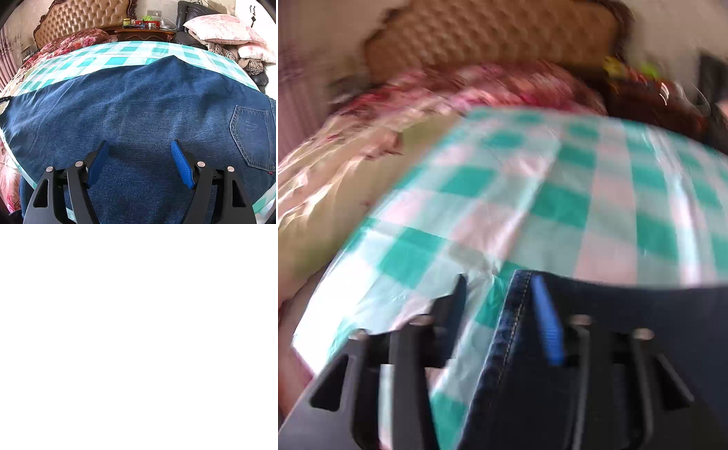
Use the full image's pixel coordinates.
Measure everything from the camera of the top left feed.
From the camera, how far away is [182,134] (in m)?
0.124

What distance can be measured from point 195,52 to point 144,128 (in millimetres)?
394

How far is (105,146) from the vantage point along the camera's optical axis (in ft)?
0.347

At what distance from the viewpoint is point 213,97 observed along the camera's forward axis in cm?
15.2

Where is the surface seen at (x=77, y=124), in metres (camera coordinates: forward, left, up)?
(0.139, 0.086, -0.018)

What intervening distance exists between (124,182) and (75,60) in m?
0.460

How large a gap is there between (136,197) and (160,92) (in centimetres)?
14.8

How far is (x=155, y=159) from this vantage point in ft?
0.359

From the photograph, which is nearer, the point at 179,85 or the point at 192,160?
the point at 192,160

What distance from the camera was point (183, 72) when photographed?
0.632 ft

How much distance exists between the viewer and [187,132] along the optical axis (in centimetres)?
12.5

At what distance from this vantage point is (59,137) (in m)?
0.128

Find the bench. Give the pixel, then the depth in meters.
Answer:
(121,50), 0.352 meters

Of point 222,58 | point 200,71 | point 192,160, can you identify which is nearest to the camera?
point 192,160

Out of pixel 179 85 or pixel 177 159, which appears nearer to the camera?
pixel 177 159

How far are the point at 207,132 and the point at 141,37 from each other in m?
1.084

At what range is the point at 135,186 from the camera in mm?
92

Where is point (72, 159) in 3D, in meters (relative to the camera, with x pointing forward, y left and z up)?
(0.111, 0.083, -0.060)
